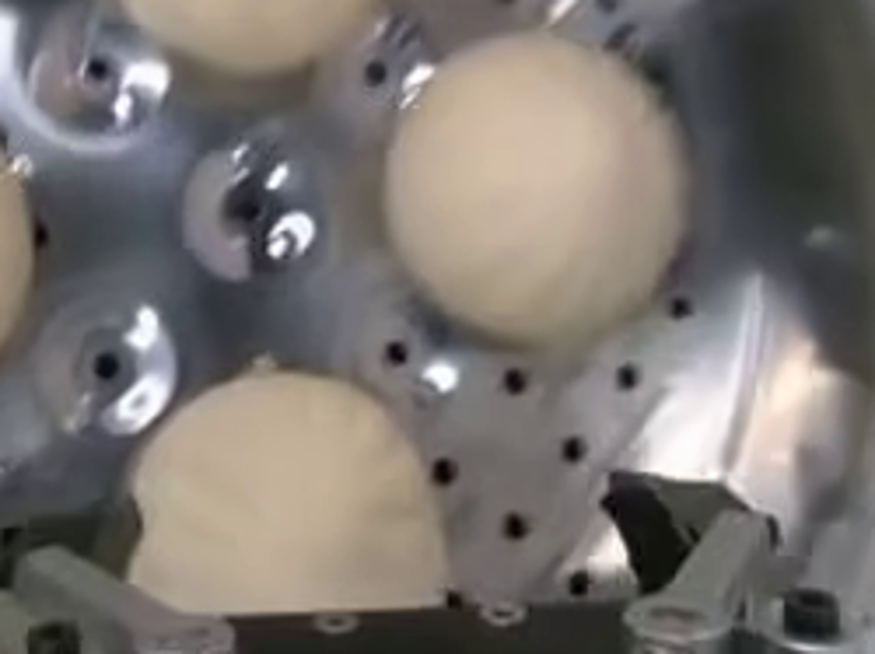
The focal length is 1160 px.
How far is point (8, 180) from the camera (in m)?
0.25
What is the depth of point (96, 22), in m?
0.28
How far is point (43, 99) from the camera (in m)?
0.28
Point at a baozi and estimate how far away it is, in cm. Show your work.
Location: (281, 494)
Edge pixels: (134, 491), (432, 491)
Span in the image = 432 − 134 = 298 px
Real span ≈ 6.7 cm
Distance from the camera = focal length × real span / span in the image = 1160 × 6.7 / 298 = 26.1 cm
